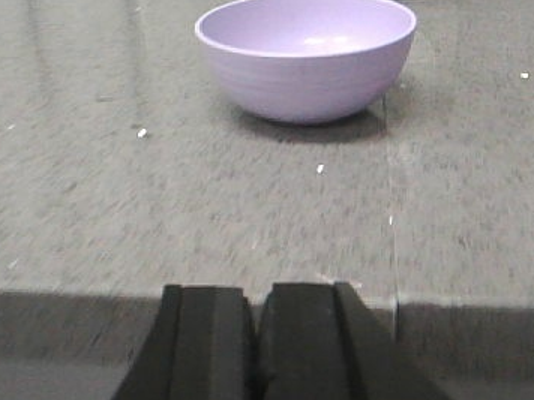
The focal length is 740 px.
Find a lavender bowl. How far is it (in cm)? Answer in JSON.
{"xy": [305, 59], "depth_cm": 39.4}
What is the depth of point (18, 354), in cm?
33.5
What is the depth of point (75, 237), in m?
0.352
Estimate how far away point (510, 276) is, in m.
0.308
